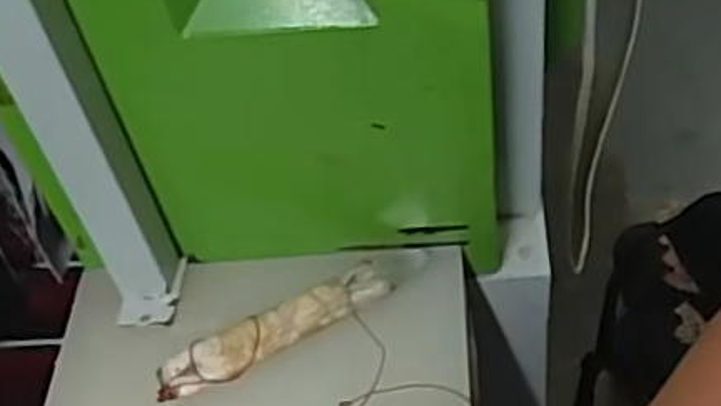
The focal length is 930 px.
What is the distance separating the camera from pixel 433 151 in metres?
0.512

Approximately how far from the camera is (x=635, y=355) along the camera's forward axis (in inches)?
35.88

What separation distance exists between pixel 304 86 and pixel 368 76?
1.34 inches

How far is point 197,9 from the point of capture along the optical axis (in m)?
0.453

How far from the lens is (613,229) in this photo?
5.133ft

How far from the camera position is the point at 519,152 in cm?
59.2

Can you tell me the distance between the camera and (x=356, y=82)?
47.6 centimetres

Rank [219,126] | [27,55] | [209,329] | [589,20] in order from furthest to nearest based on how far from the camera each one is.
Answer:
1. [589,20]
2. [209,329]
3. [219,126]
4. [27,55]

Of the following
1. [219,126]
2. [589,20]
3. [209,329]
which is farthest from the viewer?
[589,20]

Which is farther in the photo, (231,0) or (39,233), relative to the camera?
(39,233)

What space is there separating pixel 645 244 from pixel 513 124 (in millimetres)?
342

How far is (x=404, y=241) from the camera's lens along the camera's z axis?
564 millimetres

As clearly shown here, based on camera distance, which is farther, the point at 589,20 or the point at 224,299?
the point at 589,20

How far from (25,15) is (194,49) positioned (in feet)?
0.260

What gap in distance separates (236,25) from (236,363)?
0.185m

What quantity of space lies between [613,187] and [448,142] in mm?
1116

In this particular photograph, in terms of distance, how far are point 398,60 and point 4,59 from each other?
0.602 feet

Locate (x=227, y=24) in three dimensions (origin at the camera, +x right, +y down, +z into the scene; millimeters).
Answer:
(-64, -86, 454)

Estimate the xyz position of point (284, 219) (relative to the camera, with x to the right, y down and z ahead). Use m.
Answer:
(-0.045, 0.010, 0.559)

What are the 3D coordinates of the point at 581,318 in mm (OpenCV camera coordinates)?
(365, 190, 1522)

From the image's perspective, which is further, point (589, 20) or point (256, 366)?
point (589, 20)

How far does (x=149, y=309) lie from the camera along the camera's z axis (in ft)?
1.838

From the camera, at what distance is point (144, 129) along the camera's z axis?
0.507 meters
